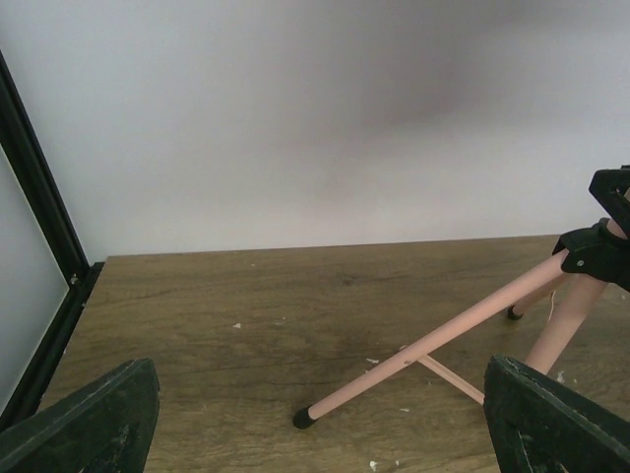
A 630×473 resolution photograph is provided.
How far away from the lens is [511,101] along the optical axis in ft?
1.82

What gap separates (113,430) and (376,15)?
51.4cm

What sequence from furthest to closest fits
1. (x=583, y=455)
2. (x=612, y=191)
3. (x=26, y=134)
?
(x=26, y=134)
(x=612, y=191)
(x=583, y=455)

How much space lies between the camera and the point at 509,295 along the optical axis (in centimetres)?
27.6

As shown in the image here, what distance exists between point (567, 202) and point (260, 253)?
1.812ft

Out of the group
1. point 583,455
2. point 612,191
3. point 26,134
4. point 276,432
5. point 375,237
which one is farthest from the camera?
point 375,237

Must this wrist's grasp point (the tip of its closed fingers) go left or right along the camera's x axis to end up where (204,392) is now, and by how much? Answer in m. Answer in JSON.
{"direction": "left", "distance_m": 0.132}

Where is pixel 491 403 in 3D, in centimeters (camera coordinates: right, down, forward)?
(4.1, 3.9, 9.1)

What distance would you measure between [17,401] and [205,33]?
498mm

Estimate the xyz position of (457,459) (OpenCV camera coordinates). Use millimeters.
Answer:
(142, 226, 393)

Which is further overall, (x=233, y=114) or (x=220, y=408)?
(x=233, y=114)

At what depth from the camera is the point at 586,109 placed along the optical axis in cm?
57.9

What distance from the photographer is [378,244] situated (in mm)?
679

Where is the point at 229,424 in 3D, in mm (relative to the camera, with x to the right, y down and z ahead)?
(-96, 199, 414)

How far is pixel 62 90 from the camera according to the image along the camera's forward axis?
0.48 metres

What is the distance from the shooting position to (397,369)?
335 millimetres

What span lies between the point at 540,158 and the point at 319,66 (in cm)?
39.2

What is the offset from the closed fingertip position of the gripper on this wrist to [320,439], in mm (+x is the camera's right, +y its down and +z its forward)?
(1, 175, 310)

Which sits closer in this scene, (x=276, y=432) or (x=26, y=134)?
(x=276, y=432)

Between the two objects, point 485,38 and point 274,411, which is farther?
point 485,38

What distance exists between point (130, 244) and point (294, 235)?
0.27 metres

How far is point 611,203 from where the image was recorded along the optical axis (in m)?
0.23

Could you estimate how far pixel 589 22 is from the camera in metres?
0.50

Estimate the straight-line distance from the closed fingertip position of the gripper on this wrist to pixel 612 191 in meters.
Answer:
0.23

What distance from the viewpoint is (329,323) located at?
1.744 feet

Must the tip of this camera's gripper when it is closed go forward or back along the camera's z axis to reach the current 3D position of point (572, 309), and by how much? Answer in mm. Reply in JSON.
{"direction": "forward", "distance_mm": 181}

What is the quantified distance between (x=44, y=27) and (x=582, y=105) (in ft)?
2.38
